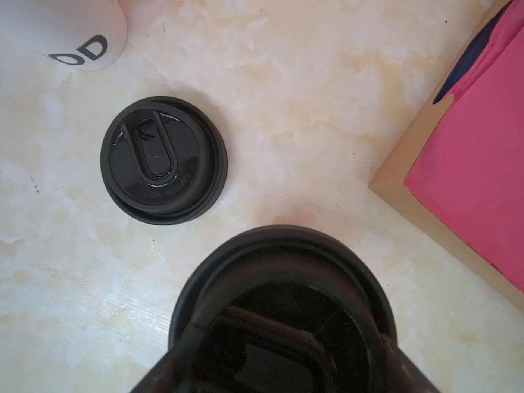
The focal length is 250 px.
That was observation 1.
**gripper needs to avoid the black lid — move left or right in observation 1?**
right

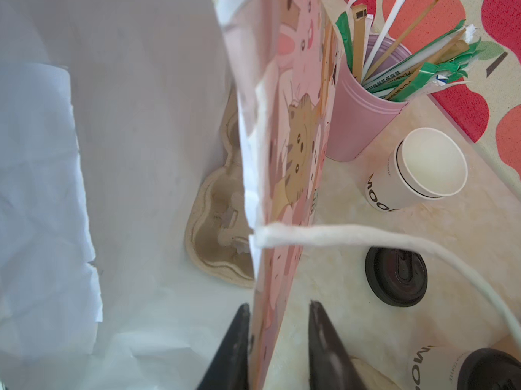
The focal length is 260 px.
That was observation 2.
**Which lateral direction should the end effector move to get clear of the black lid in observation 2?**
left

